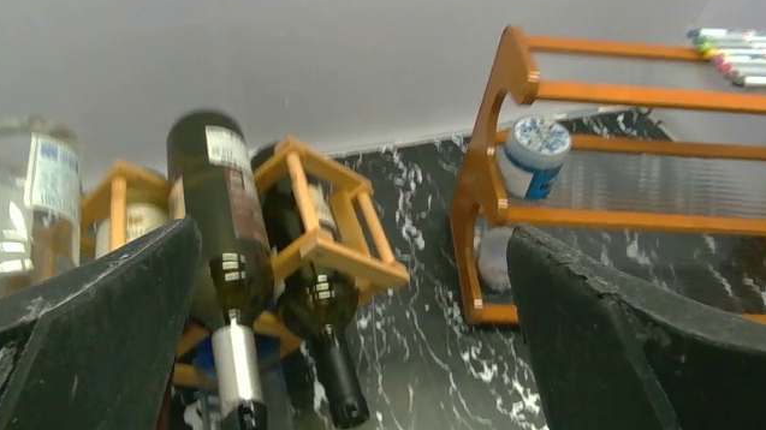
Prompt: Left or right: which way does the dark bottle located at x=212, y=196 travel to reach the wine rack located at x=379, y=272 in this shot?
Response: right

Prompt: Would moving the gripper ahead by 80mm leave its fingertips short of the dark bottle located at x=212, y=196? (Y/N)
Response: Y

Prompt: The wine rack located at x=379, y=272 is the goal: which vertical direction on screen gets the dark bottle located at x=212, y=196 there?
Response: down

